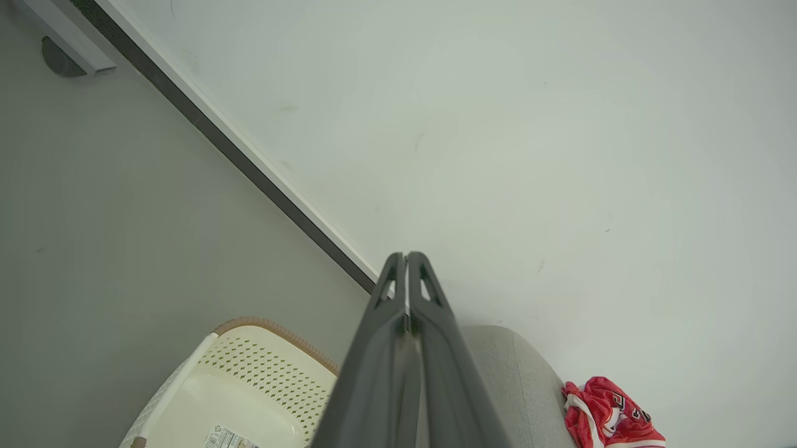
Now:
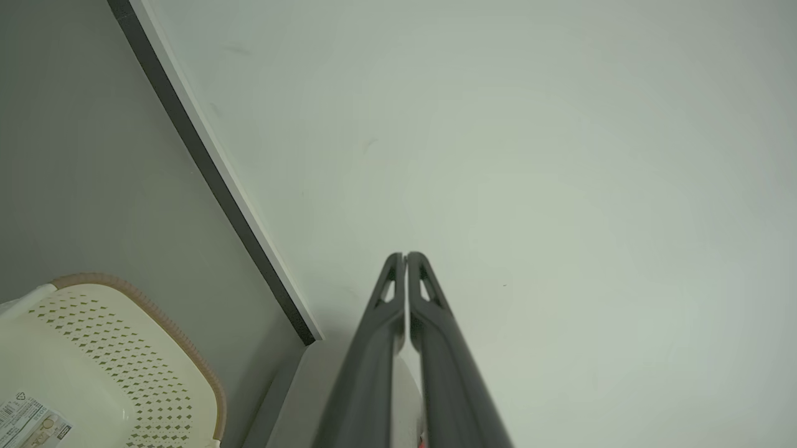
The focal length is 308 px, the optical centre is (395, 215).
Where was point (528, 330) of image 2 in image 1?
[659, 271]
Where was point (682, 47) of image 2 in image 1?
out of view
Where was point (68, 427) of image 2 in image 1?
[256, 447]
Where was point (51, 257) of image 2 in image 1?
[208, 318]
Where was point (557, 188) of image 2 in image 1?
[631, 106]
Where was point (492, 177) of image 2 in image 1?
[552, 123]
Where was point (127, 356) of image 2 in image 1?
[283, 381]
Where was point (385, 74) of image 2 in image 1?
[409, 72]
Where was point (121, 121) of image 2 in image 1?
[222, 199]
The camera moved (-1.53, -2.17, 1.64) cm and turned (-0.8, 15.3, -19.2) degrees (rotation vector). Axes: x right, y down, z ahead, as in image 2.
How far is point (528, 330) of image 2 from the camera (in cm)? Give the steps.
In image 1: (659, 271)
Lens distortion: too large to triangulate
Estimated depth ~ 78.1 cm
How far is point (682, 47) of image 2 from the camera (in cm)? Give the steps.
In image 1: out of view, so can't triangulate
Estimated depth ~ 41.4 cm
